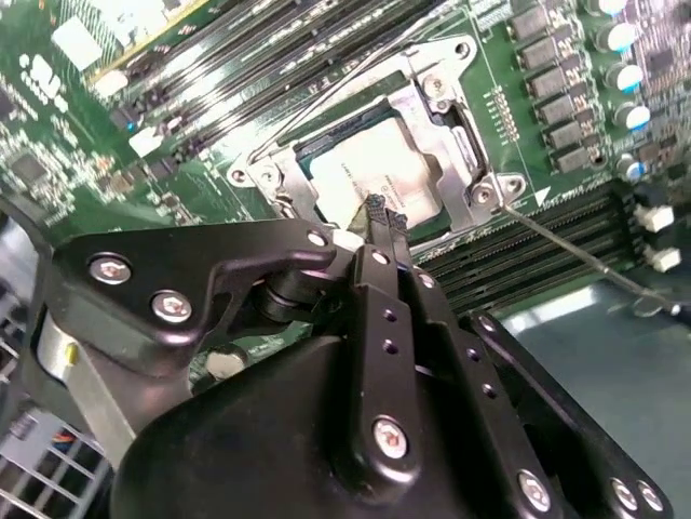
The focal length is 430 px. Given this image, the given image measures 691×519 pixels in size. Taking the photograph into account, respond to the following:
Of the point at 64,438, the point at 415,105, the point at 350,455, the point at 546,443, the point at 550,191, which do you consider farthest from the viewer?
the point at 64,438

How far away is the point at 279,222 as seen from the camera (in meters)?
0.110

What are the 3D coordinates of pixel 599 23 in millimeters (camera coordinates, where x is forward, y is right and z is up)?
(138, 84, 76)

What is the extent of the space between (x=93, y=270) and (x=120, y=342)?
13 mm

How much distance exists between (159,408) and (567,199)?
166 millimetres

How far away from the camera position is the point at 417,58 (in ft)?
0.477

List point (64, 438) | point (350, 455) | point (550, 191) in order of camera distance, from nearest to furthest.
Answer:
1. point (350, 455)
2. point (550, 191)
3. point (64, 438)

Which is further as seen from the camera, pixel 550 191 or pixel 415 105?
pixel 550 191

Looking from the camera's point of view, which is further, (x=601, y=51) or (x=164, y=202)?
(x=164, y=202)

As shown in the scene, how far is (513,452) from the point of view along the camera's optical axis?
0.070m

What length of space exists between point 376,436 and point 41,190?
0.184m

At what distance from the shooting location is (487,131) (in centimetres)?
15.9

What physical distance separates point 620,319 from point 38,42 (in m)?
0.246

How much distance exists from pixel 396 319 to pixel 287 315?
30 mm

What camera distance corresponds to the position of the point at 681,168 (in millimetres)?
164

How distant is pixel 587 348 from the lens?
17.5cm

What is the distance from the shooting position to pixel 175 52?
144mm

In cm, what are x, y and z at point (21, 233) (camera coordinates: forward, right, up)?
(20.4, -15.5, 1.2)

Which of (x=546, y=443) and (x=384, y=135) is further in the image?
(x=384, y=135)

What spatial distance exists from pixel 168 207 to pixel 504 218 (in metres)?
0.140

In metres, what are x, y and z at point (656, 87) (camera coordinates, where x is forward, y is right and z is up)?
(0.149, 0.110, 0.060)

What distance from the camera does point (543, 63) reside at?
0.460 feet

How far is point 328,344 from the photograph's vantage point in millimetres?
84
